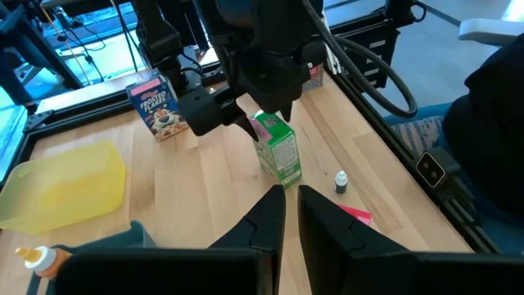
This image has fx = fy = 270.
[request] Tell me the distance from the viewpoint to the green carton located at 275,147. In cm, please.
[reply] 35.7 cm
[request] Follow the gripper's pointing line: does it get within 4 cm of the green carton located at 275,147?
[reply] no
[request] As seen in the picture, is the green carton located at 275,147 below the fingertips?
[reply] no
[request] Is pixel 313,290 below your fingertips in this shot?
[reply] yes
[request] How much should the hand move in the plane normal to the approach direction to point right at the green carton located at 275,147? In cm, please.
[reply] right by 0.4 cm and down by 6.2 cm
